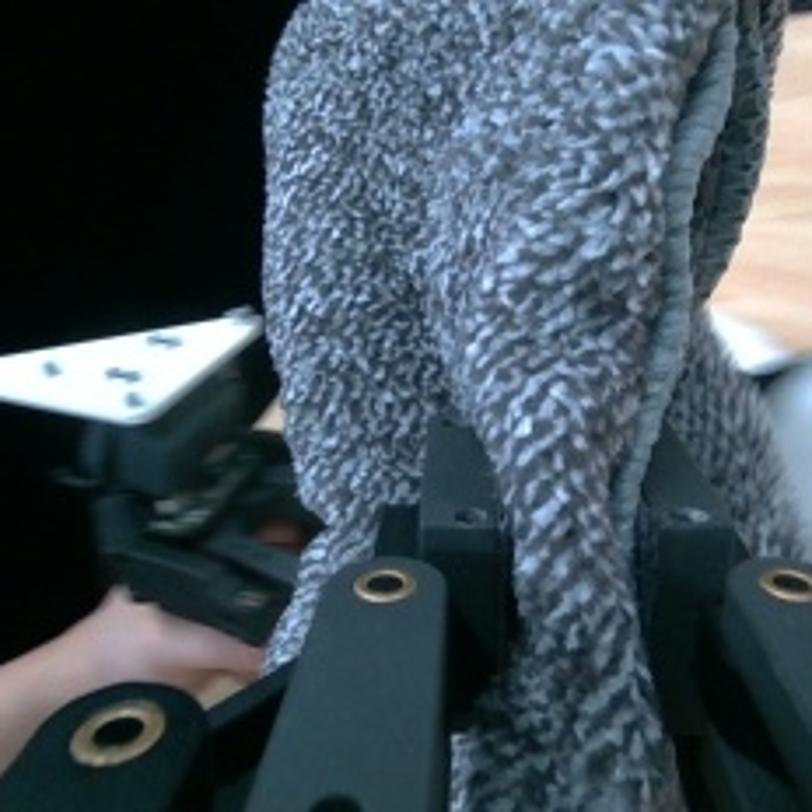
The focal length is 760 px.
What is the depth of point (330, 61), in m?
0.113
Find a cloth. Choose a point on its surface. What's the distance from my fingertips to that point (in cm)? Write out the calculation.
Where the fingertips would meet: at (541, 463), depth ≈ 11.2 cm
Cloth: at (512, 264), depth ≈ 8.1 cm
Forward = object depth − fingertip depth = 8.1 − 11.2 = -3.1 cm
Right of the fingertips ≈ -0.5 cm
Down from the fingertips ≈ -2.3 cm
Distance = √(forward² + right² + down²) = √((-3.1)² + (-0.5)² + (-2.3)²) = 3.9 cm
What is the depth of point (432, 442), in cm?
9.2
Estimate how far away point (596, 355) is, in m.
0.080
